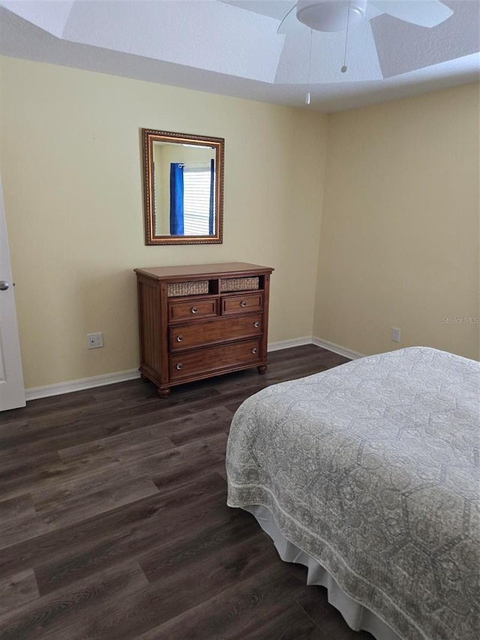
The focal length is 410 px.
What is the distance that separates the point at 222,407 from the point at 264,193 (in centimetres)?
204

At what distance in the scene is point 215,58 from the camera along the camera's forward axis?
8.91 ft

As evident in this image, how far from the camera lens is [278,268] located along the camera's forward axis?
411 centimetres

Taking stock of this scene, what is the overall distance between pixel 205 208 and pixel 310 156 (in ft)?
4.21

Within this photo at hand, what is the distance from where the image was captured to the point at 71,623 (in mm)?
1440

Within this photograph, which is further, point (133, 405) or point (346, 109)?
point (346, 109)

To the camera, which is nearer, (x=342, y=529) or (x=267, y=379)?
(x=342, y=529)

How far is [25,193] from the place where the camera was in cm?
277

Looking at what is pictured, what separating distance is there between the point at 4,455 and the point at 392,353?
231 centimetres

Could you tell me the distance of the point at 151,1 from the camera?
2307mm

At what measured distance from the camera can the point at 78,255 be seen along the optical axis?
304 cm

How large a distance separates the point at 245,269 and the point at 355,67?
1.63m

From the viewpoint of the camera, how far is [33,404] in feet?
9.80

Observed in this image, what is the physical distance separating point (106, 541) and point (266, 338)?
215 cm

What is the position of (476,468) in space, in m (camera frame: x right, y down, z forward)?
(0.73, 0.46, 1.26)

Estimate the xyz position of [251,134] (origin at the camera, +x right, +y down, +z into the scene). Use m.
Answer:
(0.10, -1.64, 3.62)

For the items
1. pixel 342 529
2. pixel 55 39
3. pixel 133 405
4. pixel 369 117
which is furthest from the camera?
pixel 369 117

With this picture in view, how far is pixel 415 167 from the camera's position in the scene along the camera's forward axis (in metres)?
3.30

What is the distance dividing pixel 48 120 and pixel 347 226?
2.67m

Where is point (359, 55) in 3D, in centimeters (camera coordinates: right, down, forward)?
(82, -181, 280)

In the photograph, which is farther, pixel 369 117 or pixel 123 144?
pixel 369 117

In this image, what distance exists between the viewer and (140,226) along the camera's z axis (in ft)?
10.7

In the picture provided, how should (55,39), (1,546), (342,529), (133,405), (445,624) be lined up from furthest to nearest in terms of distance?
(133,405)
(55,39)
(1,546)
(342,529)
(445,624)
